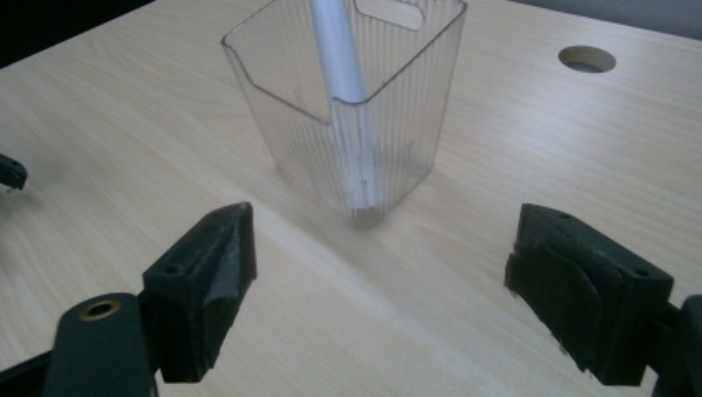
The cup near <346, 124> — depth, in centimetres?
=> 16.7
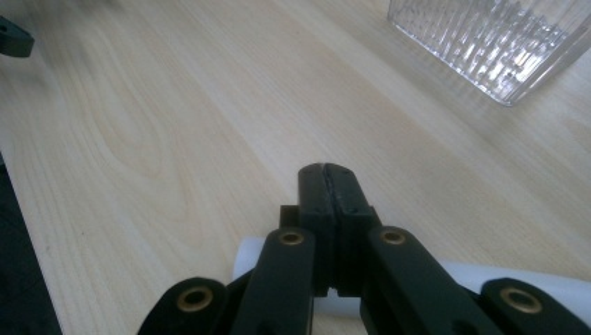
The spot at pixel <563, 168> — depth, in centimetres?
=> 15.1
